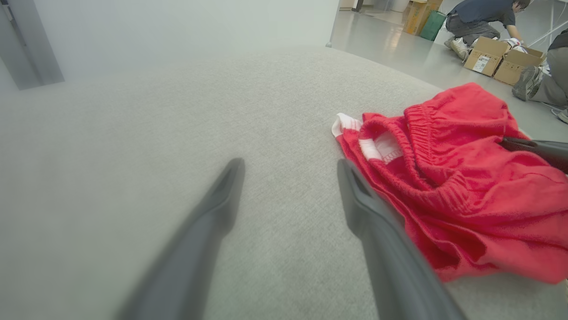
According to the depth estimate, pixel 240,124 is 20.2cm from the camera.
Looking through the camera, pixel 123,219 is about 12.0cm away.
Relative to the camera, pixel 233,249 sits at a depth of 11.9cm.
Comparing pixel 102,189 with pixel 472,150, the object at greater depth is pixel 472,150.
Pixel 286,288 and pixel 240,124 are 13.6cm apart.
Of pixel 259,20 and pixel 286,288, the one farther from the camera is pixel 259,20.
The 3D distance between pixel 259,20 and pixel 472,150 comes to 71.5cm.
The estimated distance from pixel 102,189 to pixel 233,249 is 8.5cm.
